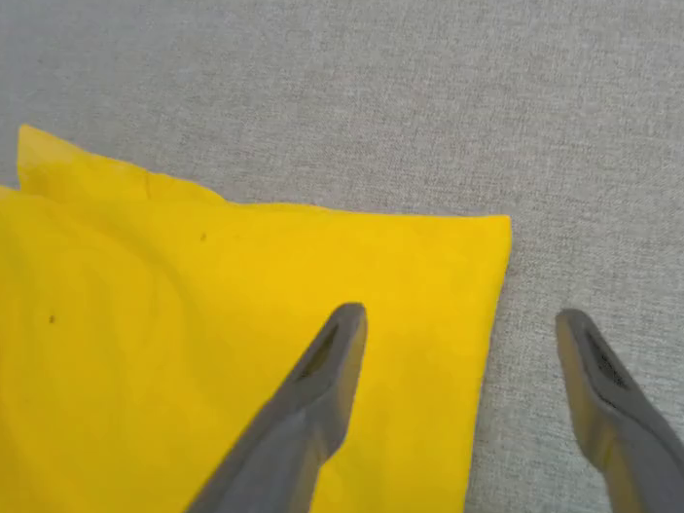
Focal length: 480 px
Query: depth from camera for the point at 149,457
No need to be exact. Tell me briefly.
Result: Looks like 161 mm.
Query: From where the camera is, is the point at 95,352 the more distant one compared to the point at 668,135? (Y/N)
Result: Y
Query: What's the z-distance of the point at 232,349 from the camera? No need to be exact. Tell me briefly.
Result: Maybe 164 mm.
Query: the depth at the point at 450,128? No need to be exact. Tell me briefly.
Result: Somewhere near 184 mm.
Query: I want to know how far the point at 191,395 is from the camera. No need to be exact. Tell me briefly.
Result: Roughly 164 mm.
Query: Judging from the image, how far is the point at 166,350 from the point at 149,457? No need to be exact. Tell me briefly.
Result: That's roughly 33 mm.
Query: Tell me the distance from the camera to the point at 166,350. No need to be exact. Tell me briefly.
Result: 171 mm, roughly.
